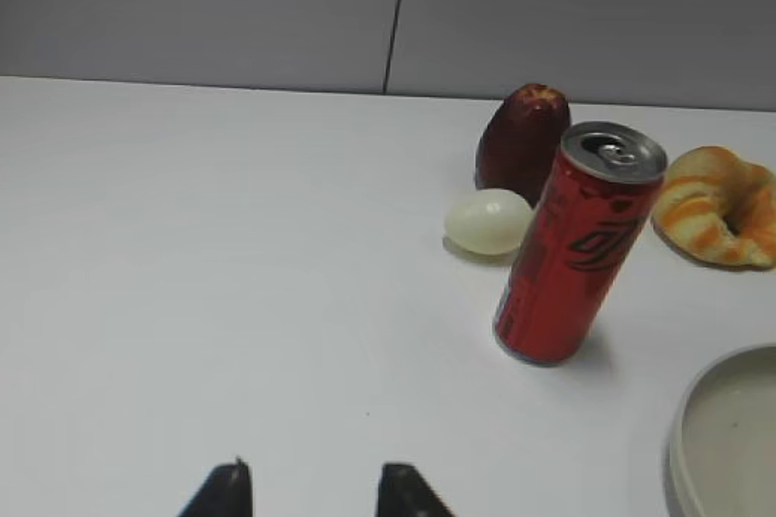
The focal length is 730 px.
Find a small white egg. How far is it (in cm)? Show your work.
Location: (488, 220)
Edges: (488, 190), (488, 254)
Size in the image = 254 - 190 = 64 px
Real size: about 4.3 cm
Depth = focal length * real size / size in the image = 730 * 4.3 / 64 = 49.0 cm
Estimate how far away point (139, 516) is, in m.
0.36
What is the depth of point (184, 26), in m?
0.63
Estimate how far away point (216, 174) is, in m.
0.57
